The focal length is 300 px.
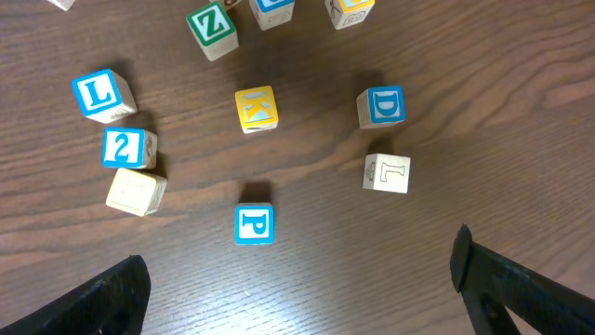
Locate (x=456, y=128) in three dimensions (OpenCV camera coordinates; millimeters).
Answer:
(158, -37, 294)

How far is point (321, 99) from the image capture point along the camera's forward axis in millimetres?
279

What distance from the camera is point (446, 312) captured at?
11.22 inches

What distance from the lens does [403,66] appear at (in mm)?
291

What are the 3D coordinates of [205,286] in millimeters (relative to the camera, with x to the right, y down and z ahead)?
(-77, 104, 260)

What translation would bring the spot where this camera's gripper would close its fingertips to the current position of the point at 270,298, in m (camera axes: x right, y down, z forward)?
(-0.021, 0.082, 0.172)

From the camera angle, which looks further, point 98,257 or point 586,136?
point 586,136

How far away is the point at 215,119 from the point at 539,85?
1.075 feet

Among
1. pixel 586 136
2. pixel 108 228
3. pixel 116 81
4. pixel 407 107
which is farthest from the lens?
pixel 586 136

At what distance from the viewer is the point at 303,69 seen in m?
0.28

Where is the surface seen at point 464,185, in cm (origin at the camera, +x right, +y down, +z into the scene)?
(16.6, 1.9, 29.3)

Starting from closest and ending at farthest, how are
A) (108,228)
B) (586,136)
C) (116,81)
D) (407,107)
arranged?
(116,81)
(108,228)
(407,107)
(586,136)

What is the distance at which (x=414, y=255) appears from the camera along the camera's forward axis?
0.931ft

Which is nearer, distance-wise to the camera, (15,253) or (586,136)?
(15,253)

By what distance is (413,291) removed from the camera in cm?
28.2

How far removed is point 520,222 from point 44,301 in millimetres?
437

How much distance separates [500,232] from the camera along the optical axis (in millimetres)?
295

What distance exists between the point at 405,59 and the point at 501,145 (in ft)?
0.43

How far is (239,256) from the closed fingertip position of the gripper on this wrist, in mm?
182

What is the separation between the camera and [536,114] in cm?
30.5

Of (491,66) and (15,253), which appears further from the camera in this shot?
(491,66)

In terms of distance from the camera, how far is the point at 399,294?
0.920 ft

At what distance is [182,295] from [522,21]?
1.392ft

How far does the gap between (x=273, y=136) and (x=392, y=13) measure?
0.552ft

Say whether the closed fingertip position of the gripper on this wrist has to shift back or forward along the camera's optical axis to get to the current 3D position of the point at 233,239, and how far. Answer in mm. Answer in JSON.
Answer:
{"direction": "forward", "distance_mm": 170}

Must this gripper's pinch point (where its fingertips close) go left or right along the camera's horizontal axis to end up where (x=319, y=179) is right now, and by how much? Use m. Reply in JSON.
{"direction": "right", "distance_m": 0.023}

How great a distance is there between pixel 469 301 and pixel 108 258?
0.27 meters
